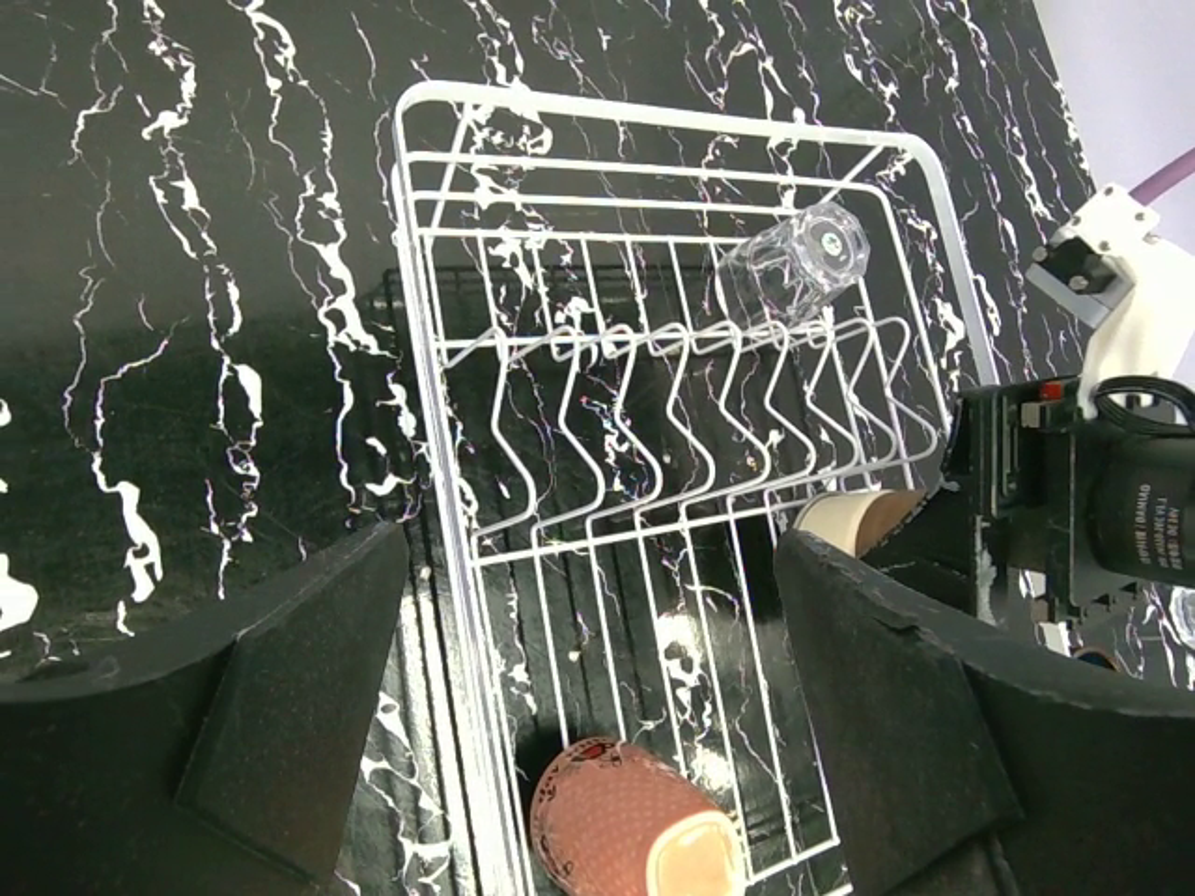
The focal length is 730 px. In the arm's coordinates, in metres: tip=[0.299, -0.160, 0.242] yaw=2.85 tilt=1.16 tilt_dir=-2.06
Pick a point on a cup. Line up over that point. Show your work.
Cup: at (620, 826)
Going straight down, the gripper lands at: (399, 600)
Error right in the image: about 0.077 m
Error up in the image: about -0.089 m
Image right, in the arm's axes = (cos(yaw), sin(yaw)) = (cos(2.85), sin(2.85)) = (-0.958, 0.287)
Image up, in the arm's axes = (-sin(yaw), cos(yaw)) = (-0.287, -0.958)
Move = error right * image right + error up * image up = 0.077 * (-0.958, 0.287) + (-0.089) * (-0.287, -0.958) = (-0.048, 0.107) m
Target = tip + move = (0.299, -0.160) + (-0.048, 0.107) = (0.251, -0.053) m
Distance to move = sqrt((-0.048)^2 + 0.107^2) = 0.117 m
Lined up before the move (within 0.02 m)? 0.117 >= 0.02, so no
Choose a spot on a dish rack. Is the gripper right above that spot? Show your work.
Dish rack: at (628, 437)
Going straight down, the gripper lands at: (399, 600)
Error right in the image: about 0.122 m
Error up in the image: about 0.096 m
Image right, in the arm's axes = (cos(yaw), sin(yaw)) = (cos(2.85), sin(2.85)) = (-0.958, 0.287)
Image up, in the arm's axes = (-sin(yaw), cos(yaw)) = (-0.287, -0.958)
Move = error right * image right + error up * image up = 0.122 * (-0.958, 0.287) + 0.096 * (-0.287, -0.958) = (-0.144, -0.057) m
Target = tip + move = (0.299, -0.160) + (-0.144, -0.057) = (0.155, -0.217) m
Distance to move = sqrt((-0.144)^2 + (-0.057)^2) = 0.155 m
Lined up (within 0.02 m)? 0.155 >= 0.02, so no
